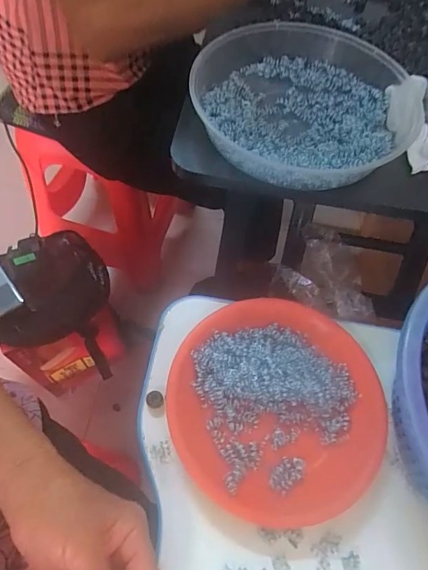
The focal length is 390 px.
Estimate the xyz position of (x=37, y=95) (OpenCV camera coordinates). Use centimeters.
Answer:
(-28.5, -30.7, 62.2)

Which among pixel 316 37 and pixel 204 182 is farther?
pixel 316 37

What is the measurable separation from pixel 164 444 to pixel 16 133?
0.689m

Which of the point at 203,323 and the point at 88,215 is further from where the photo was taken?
the point at 88,215

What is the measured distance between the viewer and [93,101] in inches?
25.02

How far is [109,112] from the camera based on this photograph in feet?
2.134

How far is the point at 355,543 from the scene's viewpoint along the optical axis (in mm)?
327

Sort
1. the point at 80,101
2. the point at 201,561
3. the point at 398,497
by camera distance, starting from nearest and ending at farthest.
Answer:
the point at 201,561 → the point at 398,497 → the point at 80,101

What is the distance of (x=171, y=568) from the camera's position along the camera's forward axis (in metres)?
0.311

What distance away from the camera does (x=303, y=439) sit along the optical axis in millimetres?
361

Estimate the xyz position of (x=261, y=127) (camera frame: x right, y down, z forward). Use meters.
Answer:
(0.049, -0.166, 0.410)

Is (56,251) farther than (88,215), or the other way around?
(88,215)

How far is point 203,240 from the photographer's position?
1.266m

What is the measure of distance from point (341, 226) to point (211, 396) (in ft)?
0.971

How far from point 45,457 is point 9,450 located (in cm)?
2.8

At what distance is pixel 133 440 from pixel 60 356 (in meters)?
0.301

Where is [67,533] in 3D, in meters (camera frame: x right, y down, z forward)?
(-0.097, 0.164, 0.256)

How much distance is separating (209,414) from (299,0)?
55.9 cm

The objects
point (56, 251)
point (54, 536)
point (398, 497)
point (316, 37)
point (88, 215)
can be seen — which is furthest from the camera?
point (88, 215)

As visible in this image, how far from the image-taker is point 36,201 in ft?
3.058

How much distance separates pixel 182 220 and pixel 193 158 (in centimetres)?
88.4

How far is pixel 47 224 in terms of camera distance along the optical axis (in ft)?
3.118

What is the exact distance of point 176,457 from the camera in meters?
0.348
